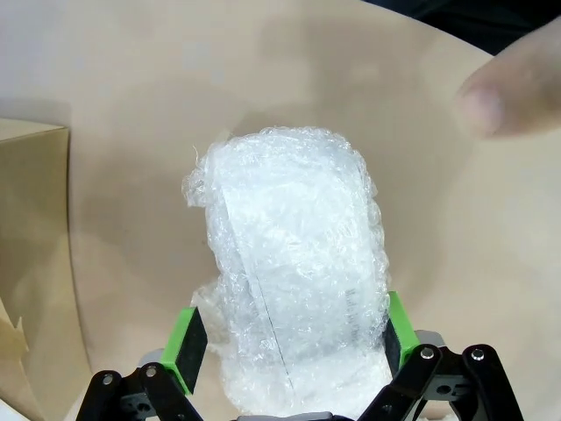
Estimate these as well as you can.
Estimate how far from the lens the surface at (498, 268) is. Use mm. That's 191 millimetres.
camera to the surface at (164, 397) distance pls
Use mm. Roughly 80 millimetres.
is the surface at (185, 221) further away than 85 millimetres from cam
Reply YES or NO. YES
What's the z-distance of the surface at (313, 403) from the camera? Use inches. Somewhere near 4.9 inches.
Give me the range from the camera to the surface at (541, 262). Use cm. The camera is 18.8 centimetres from the surface at (541, 262).
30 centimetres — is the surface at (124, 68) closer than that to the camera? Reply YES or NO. YES
